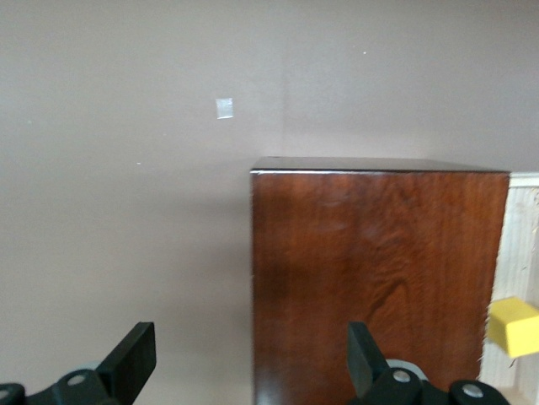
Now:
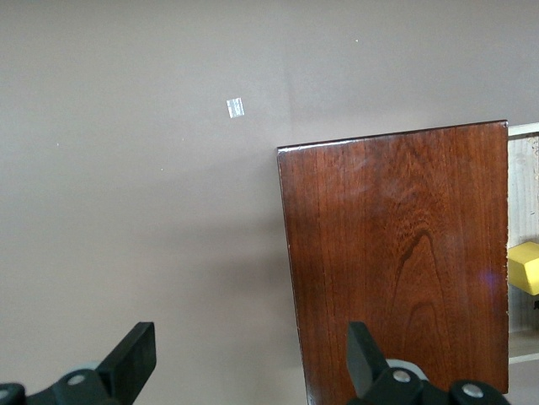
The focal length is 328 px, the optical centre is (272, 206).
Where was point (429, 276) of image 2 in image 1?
[401, 328]
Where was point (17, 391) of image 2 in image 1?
on the gripper
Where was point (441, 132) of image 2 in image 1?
[436, 175]
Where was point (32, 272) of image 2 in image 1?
out of view
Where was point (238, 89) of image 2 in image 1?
[230, 89]
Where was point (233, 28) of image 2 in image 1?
[232, 21]
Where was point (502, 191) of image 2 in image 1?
[493, 250]
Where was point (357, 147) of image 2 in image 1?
[340, 180]
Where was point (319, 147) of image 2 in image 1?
[298, 174]
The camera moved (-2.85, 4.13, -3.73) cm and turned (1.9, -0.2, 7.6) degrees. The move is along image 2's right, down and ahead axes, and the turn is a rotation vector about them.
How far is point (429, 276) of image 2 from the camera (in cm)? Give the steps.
Same point in image 1: (401, 328)
Lens distortion: small
Without the rotation = (401, 328) rotated by (-1.9, 0.2, -7.6) degrees = (420, 322)
Shift in y = 322 − 276 = 46 px
Pixels from centre = 322 − 206 = 116 px
Depth = (focal length × move down − pixels from centre × move ahead) / shift = (328 × 4.13 − 116 × (-3.73)) / 46 = (1354.64 − (-432.68)) / 46 = 1787.32 / 46 = 38.9 cm
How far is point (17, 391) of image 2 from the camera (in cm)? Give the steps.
Same point in image 1: it moves with the camera, so can't triangulate
Depth by eye ≈ 9.8 cm
